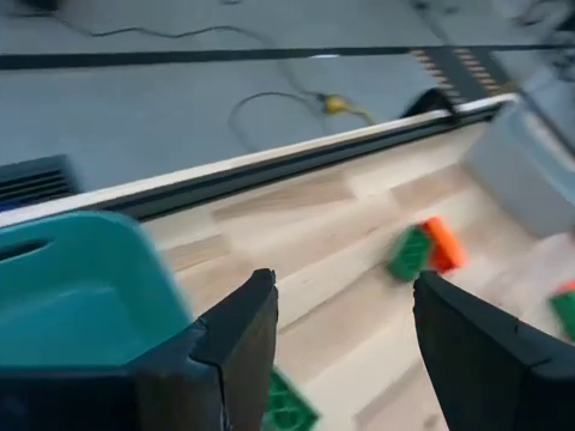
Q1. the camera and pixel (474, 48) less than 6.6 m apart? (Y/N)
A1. Y

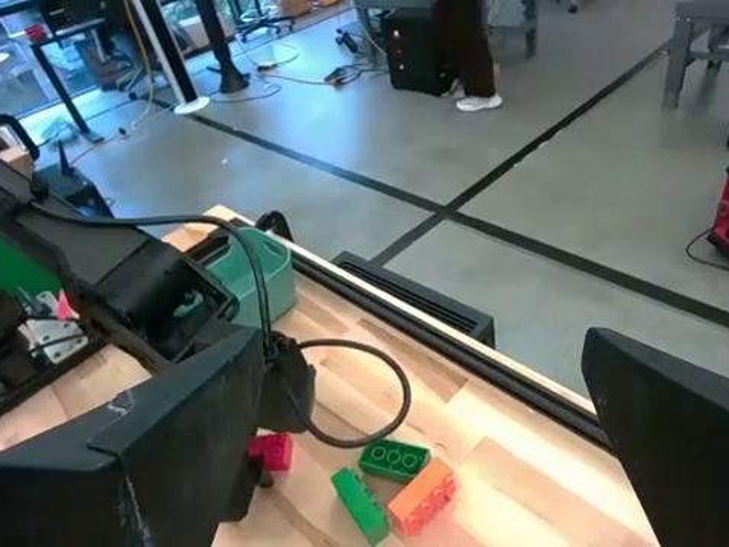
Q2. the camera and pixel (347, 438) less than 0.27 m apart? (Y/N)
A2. N

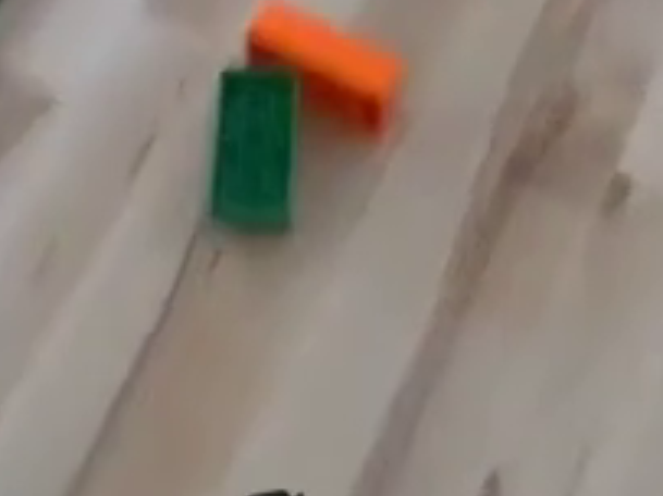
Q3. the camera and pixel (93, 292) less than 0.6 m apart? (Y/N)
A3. Y

